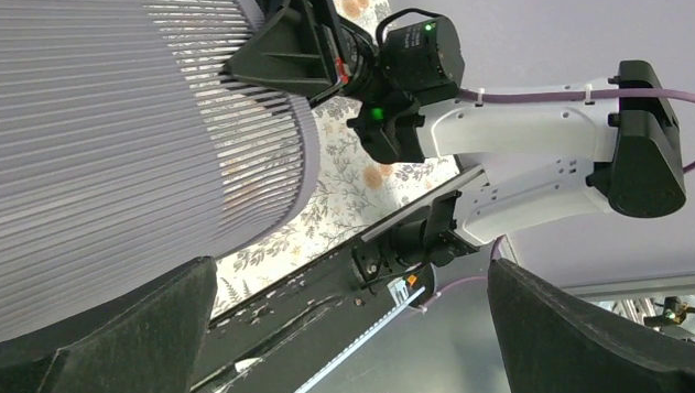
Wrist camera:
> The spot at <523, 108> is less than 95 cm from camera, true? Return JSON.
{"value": true}
